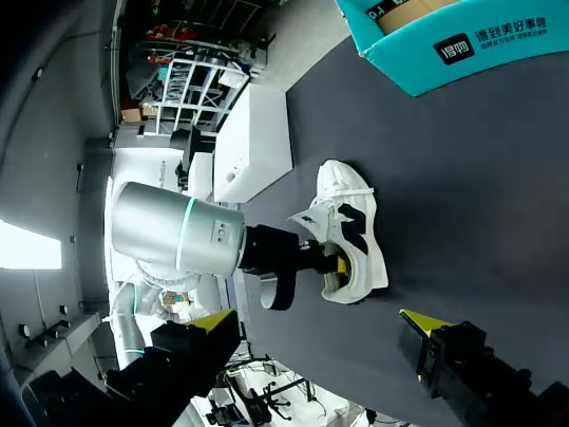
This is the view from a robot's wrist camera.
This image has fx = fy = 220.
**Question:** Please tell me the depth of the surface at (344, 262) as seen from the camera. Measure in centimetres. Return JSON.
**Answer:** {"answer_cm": 36.7}

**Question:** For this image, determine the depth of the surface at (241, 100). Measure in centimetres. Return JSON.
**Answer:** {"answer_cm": 69.7}

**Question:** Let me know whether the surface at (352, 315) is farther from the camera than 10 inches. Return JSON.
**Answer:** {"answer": true}

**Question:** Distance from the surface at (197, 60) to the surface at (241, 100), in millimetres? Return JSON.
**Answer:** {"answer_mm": 2887}

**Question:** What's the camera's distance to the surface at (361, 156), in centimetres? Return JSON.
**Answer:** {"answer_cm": 43.2}

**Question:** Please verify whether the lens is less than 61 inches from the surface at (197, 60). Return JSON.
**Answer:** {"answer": false}

